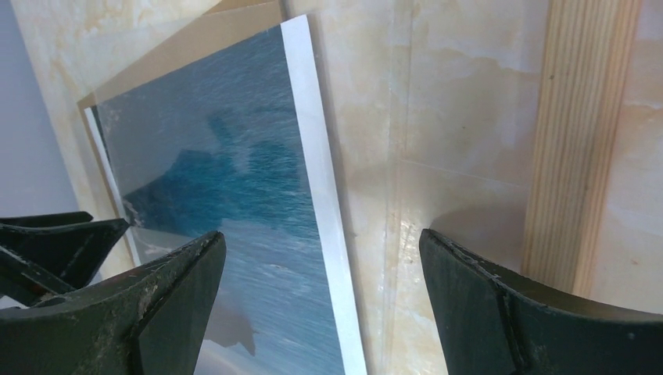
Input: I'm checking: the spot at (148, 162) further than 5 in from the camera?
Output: Yes
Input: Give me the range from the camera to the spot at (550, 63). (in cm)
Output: Depth: 10.6 cm.
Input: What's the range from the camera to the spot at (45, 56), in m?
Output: Around 0.378 m.
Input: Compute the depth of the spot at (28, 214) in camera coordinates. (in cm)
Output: That's 45.5 cm.
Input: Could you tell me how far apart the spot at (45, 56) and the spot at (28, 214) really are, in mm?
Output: I get 219 mm.
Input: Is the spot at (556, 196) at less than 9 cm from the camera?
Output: No
